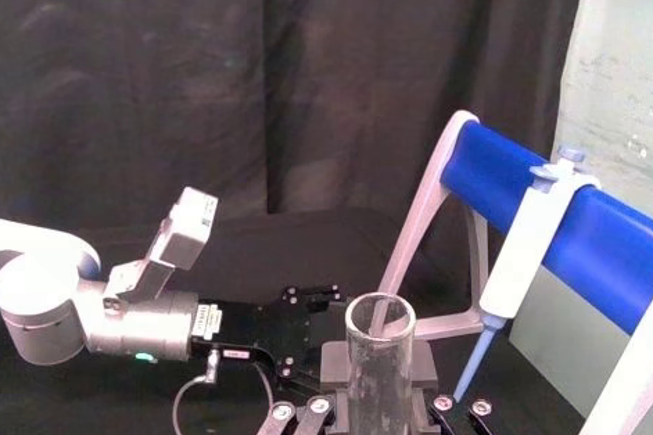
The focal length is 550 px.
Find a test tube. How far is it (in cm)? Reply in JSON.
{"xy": [380, 320], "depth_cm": 14.2}
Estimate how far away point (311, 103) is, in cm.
86.6
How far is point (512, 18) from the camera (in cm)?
85.4
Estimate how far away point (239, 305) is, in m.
0.472
